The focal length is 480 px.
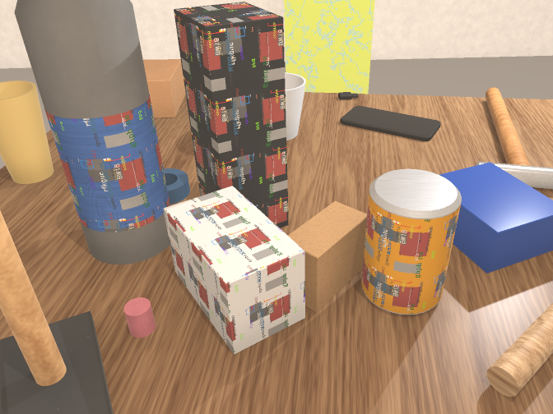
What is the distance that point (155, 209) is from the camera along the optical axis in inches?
18.93

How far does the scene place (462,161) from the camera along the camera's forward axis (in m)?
0.650

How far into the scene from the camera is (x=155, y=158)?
46.4 centimetres

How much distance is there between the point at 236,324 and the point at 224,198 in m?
0.123

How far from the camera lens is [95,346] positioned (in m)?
0.386

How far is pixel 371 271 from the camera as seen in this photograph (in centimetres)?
41.1

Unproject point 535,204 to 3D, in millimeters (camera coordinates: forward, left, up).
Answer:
(465, -258, 2)

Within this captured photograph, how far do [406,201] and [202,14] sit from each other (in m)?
0.242

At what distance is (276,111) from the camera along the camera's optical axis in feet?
1.505

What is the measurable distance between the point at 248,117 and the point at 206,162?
0.255 feet

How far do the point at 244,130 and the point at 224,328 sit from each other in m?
0.181

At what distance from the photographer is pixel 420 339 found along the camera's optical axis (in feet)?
1.290

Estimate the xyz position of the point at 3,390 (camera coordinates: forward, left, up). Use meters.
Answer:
(0.355, 0.192, -0.130)

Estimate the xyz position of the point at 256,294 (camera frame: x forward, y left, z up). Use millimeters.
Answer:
(371, 15, -67)

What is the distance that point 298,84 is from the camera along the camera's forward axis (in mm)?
721

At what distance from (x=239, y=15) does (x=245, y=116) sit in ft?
0.285

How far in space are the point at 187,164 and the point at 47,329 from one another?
0.356 meters

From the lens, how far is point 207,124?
17.99 inches
